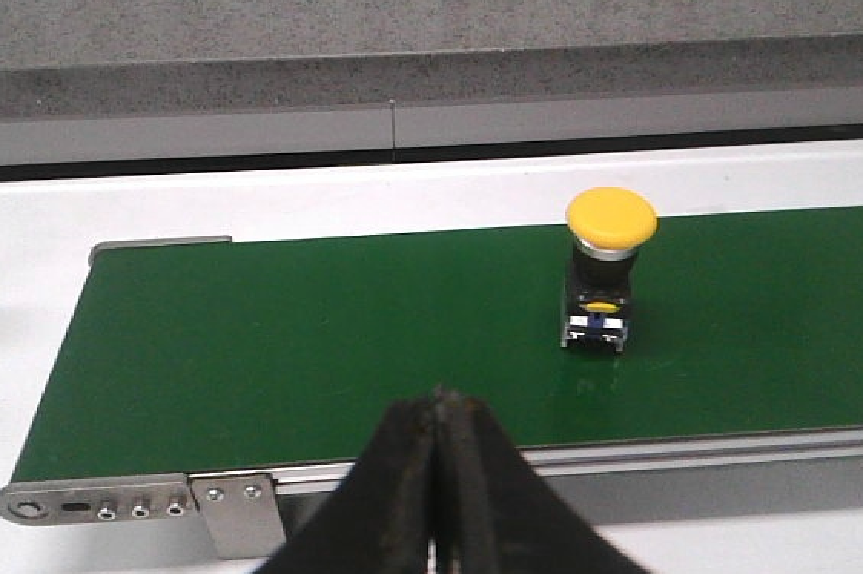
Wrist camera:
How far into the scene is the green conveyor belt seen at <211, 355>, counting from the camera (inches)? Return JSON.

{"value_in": 14.5}

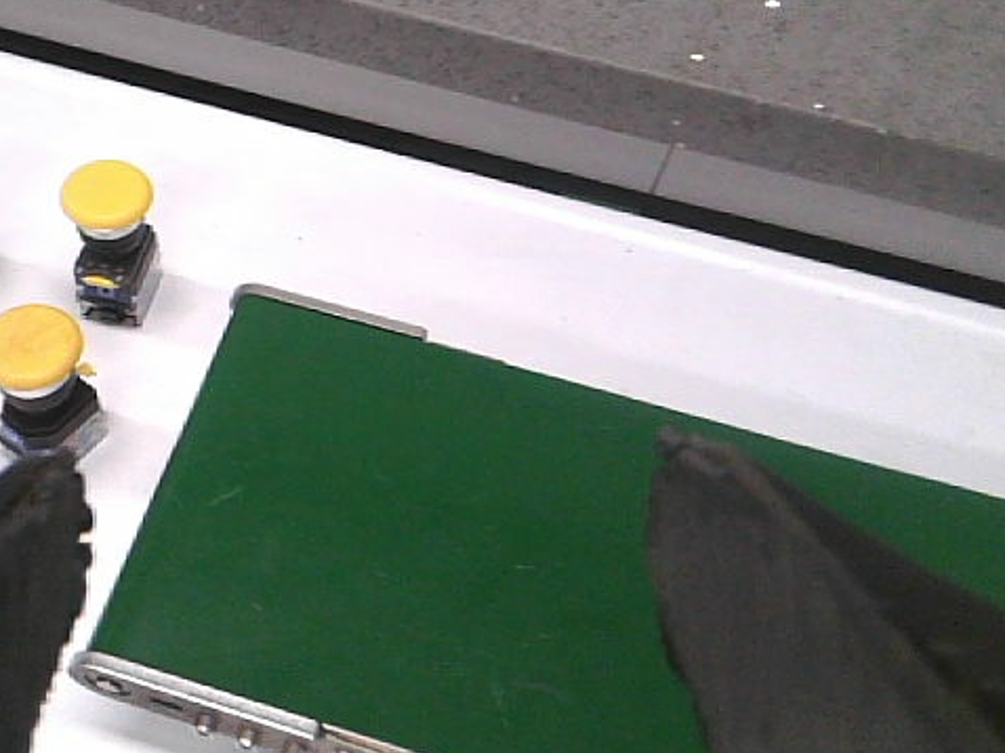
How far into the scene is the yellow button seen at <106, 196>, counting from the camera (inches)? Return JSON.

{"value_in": 17.0}

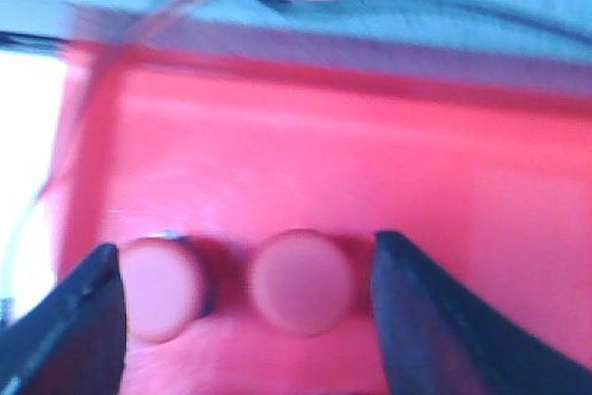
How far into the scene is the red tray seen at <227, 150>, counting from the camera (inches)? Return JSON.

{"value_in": 11.9}

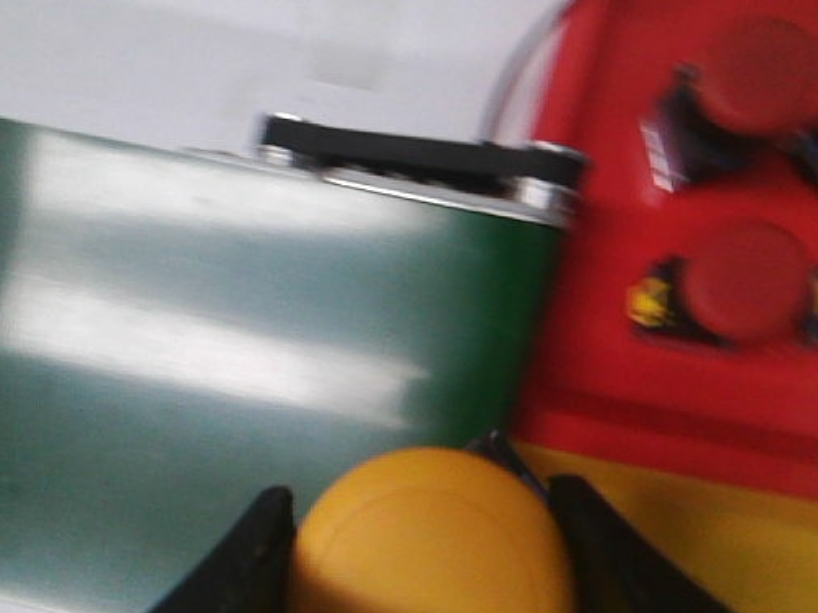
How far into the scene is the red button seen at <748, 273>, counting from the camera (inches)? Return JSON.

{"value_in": 9.5}

